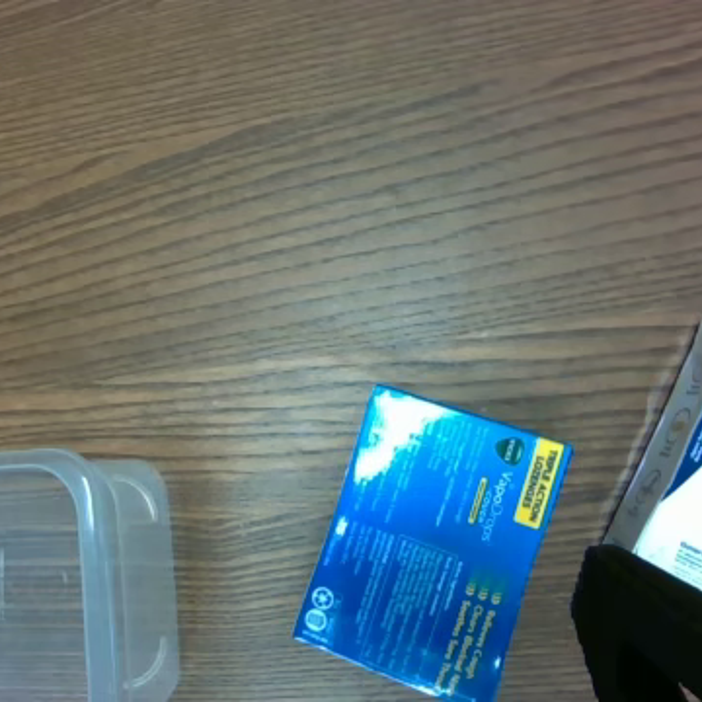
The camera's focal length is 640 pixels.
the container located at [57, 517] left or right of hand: left
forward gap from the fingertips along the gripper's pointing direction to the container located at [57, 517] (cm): 18
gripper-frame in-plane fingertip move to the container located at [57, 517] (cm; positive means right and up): -11, -14
